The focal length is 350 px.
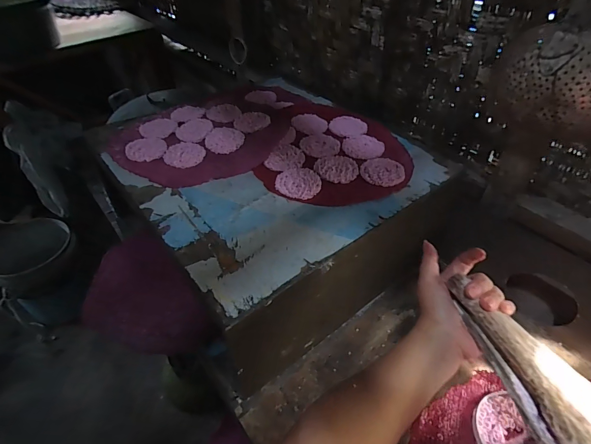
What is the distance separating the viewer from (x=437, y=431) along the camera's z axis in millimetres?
366

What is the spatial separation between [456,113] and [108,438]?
148.3cm

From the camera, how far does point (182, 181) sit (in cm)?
62.8

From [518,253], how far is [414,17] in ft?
1.840

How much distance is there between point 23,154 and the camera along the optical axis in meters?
1.367

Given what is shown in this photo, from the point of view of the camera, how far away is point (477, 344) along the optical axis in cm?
34.8

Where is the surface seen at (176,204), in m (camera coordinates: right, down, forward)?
(-0.197, -0.028, 0.581)

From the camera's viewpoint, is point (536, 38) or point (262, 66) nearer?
point (536, 38)

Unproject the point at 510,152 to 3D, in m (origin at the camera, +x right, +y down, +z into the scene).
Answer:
(0.396, -0.128, 0.643)

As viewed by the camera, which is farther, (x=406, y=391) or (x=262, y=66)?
(x=262, y=66)

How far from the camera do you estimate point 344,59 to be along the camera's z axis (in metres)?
1.011

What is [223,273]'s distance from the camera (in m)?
0.480

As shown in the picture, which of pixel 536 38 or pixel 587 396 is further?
pixel 536 38

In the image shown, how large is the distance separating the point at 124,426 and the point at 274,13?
1.497 meters

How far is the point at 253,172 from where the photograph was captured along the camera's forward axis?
654 mm

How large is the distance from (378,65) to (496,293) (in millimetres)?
770

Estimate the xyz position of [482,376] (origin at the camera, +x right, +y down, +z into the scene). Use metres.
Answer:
(0.214, 0.176, 0.401)

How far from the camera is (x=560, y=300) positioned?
65.5 cm

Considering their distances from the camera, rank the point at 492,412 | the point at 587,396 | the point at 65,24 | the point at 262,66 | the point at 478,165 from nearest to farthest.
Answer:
1. the point at 587,396
2. the point at 492,412
3. the point at 478,165
4. the point at 262,66
5. the point at 65,24

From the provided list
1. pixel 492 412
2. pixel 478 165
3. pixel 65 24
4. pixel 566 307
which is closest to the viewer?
pixel 492 412

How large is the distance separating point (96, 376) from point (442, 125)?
1559 millimetres

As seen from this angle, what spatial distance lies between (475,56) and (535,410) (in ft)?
2.273

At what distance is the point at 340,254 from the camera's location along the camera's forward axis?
51.6 centimetres
